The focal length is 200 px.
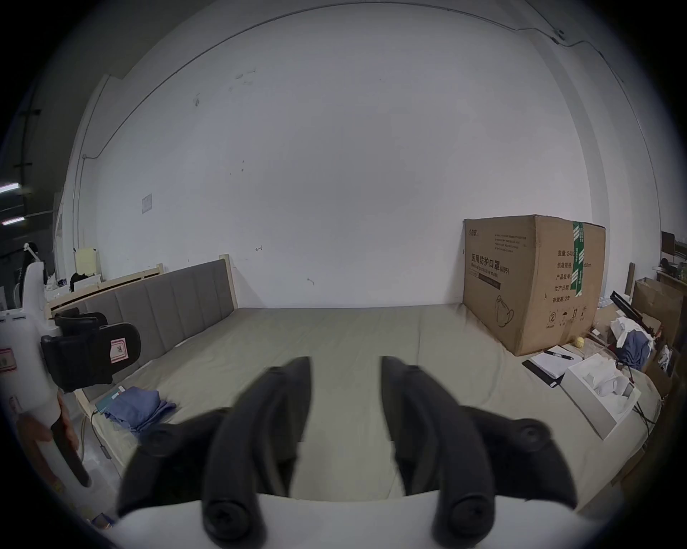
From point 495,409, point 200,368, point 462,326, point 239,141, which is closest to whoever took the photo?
point 495,409

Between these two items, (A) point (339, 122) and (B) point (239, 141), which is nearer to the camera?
(A) point (339, 122)

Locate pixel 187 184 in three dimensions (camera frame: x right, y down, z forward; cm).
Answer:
(-123.4, -71.8, 120.4)

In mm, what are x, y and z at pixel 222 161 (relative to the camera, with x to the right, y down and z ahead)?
(-855, -808, 1133)

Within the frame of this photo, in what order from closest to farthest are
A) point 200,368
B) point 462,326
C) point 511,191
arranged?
1. point 200,368
2. point 462,326
3. point 511,191

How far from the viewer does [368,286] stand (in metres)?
1.17

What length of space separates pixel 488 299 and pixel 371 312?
1.990 feet

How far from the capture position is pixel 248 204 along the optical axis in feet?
3.85

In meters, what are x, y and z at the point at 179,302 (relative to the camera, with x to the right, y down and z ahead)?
(-0.832, 0.139, 0.813)

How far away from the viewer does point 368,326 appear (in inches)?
36.30

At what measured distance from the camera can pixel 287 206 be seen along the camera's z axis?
3.747 feet

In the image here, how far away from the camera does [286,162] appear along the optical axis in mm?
1085

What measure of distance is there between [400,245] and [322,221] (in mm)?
458

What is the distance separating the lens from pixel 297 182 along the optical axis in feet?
3.62

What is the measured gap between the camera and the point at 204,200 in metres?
1.21

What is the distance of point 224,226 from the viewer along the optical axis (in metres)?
1.23

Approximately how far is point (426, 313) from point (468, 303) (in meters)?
0.28

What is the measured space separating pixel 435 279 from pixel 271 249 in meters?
1.00

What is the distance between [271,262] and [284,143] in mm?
763

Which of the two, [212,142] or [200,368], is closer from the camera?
[200,368]

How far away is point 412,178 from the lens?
1.01 meters

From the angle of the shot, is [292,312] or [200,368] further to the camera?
[292,312]

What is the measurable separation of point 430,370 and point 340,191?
3.205 feet
